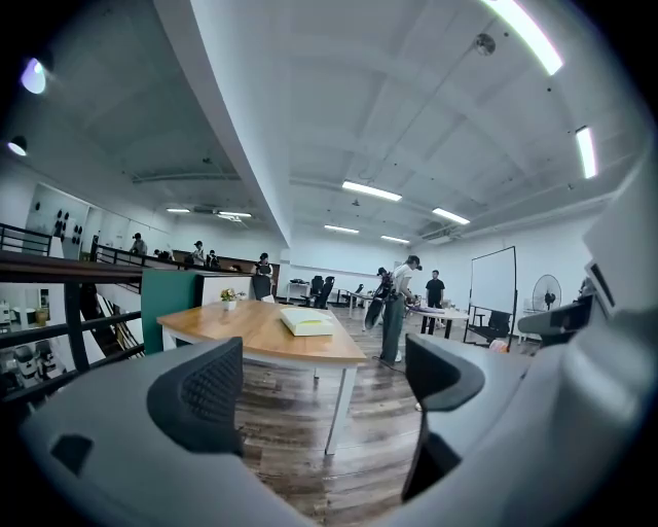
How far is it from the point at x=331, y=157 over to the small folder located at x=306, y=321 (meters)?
3.29
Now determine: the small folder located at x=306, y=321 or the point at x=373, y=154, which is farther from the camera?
point at x=373, y=154
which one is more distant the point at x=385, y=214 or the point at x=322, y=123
point at x=385, y=214
